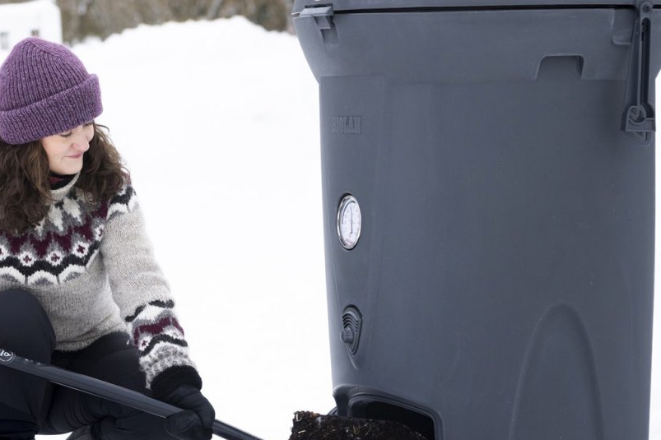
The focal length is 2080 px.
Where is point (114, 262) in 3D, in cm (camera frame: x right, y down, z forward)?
(-40, 8, 385)

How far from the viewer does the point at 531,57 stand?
3331 mm

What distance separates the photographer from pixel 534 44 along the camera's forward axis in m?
3.32

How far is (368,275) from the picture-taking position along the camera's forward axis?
357 cm

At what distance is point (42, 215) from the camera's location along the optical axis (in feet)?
12.2

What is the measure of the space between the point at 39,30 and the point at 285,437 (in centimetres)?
581

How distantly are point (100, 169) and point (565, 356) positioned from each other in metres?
0.95

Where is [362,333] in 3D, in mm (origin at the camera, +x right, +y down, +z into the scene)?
(56, 197, 3618)

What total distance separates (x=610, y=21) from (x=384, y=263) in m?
0.55

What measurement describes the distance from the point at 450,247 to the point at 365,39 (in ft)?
1.21

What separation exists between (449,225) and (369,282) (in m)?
0.23

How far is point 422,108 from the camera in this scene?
3397 millimetres

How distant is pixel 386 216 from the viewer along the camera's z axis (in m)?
3.48

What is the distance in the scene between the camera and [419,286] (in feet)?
11.3

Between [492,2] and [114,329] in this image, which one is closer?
[492,2]

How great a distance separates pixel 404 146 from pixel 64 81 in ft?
2.18

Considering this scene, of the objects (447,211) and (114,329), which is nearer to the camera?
(447,211)

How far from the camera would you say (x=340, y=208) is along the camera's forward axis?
367 cm

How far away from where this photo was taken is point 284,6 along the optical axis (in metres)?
21.9

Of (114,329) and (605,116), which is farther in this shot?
(114,329)

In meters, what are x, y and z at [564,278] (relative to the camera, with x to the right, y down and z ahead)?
(0.38, 0.10, 3.44)
